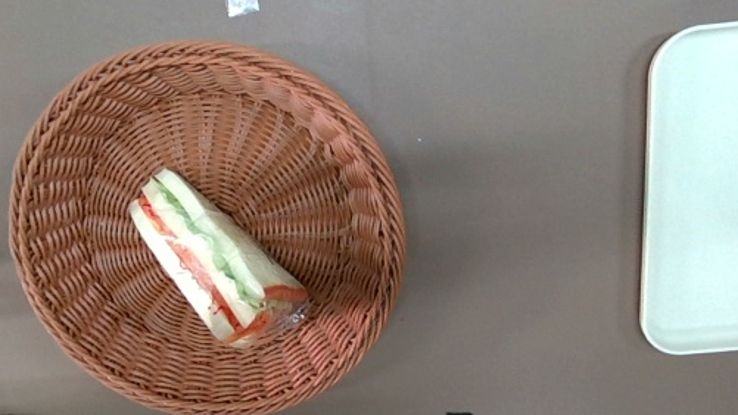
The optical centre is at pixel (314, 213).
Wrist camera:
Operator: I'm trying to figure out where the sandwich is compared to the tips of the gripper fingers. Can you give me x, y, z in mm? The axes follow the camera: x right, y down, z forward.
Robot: (-33, -1, 199)
